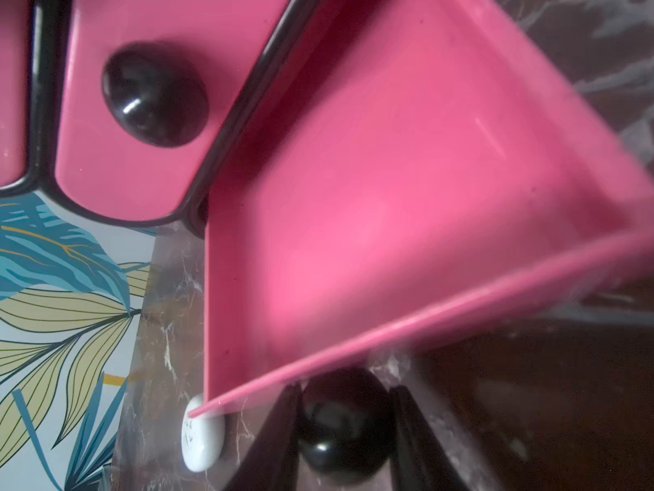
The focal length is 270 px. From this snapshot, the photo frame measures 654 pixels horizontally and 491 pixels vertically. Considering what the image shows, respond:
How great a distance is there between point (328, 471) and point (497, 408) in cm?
5.6

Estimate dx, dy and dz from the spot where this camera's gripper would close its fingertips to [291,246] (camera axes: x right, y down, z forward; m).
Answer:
(-0.025, -0.049, 0.059)

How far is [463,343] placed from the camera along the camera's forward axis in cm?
9.7

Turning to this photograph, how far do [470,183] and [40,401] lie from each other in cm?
72.7

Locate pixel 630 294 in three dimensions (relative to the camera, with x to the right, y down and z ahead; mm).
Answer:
(80, 12, 68)

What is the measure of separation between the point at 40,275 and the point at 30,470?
0.995 feet

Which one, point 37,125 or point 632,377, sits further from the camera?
point 37,125

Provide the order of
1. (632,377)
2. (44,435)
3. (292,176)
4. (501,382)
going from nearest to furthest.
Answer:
(632,377), (501,382), (292,176), (44,435)

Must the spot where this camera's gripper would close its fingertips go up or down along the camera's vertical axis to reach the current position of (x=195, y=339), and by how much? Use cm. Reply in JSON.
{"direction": "down", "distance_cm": 4.4}

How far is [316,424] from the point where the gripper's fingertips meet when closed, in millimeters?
18

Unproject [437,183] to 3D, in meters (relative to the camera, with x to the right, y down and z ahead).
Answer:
(0.039, -0.020, 0.094)

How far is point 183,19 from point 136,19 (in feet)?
0.047

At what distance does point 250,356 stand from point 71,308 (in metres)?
0.563

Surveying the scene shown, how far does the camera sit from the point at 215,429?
209mm

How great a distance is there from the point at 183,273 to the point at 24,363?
0.365 metres

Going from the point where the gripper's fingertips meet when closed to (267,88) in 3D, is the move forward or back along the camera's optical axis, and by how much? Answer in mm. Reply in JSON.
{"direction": "forward", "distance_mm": 21}

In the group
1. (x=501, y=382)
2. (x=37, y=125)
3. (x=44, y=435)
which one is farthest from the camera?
(x=44, y=435)

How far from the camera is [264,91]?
116mm

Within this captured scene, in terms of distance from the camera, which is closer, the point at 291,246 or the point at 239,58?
the point at 239,58

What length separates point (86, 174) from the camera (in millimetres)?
135

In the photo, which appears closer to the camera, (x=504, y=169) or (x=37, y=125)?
(x=504, y=169)

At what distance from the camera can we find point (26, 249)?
0.494m

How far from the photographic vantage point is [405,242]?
10.2 cm

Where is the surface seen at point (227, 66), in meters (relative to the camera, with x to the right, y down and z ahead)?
(-0.038, -0.064, 0.107)

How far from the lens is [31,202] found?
19.63 inches

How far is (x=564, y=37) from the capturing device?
87 mm

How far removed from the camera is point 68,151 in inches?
4.88
